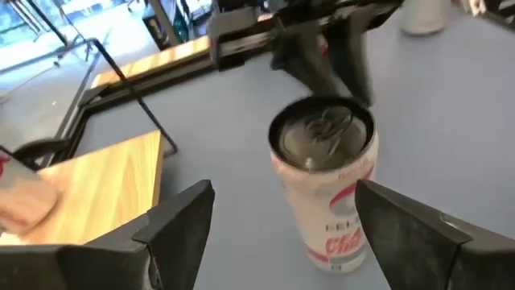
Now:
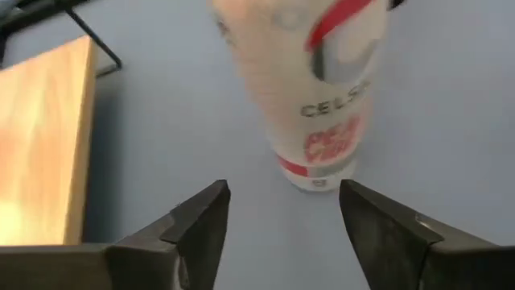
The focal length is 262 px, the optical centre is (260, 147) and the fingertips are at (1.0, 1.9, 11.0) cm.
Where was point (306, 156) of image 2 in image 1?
[327, 250]
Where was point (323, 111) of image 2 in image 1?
[339, 228]
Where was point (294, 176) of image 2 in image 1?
[318, 261]
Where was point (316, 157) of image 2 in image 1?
[334, 251]
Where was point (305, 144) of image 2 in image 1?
[326, 244]
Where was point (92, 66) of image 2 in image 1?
[161, 155]
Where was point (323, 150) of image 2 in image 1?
[339, 247]
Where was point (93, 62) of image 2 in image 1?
[161, 152]
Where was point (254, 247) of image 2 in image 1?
out of view
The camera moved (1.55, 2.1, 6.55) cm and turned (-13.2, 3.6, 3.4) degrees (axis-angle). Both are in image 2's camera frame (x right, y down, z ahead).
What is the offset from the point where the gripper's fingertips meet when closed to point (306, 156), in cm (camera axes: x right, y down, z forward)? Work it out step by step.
Match in image 1: (327, 250)
Lens distortion: small
With the camera's turn undone = (327, 250) rotated by (13.2, -3.6, -3.4) degrees = (310, 181)
Parallax in y = 181 - 156 = 25 px
Pixels from centre = 181 - 147 = 34 px
Depth = (focal length * move down - pixels from centre * move ahead) / parallax = (262 * 2.1 - 34 * 6.55) / 25 = (550.2 - 222.7) / 25 = 327.5 / 25 = 13.1 cm
Right of the camera = (x - centre x) * depth / focal length = (306 - 260) * 13.1 / 262 = 2.3 cm
Down from the camera = (y - centre y) * depth / focal length = (156 - 147) * 13.1 / 262 = 0.4 cm
Offset = (right, down, depth) - fingertips = (2.3, 0.4, 13.1) - (1.0, 1.9, 11.0) = (1.3, -1.5, 2.1) cm
Would the fingertips close on that exact spot? no
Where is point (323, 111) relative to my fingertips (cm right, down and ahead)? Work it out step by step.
Match in image 1: (339, 228)
Lens distortion: small
With the camera's turn undone = (339, 228) rotated by (13.2, -3.6, -3.4) degrees = (321, 160)
Parallax in y = 160 - 111 = 49 px
Pixels from centre = 160 - 147 = 13 px
Depth = (focal length * move down - pixels from centre * move ahead) / parallax = (262 * 2.1 - 13 * 6.55) / 49 = (550.2 - 85.15) / 49 = 465.05 / 49 = 9.5 cm
Right of the camera = (x - centre x) * depth / focal length = (323 - 260) * 9.5 / 262 = 2.3 cm
Down from the camera = (y - centre y) * depth / focal length = (111 - 147) * 9.5 / 262 = -1.3 cm
Offset = (right, down, depth) - fingertips = (2.3, -1.3, 9.5) - (1.0, 1.9, 11.0) = (1.3, -3.2, -1.5) cm
Would the fingertips close on that exact spot? no
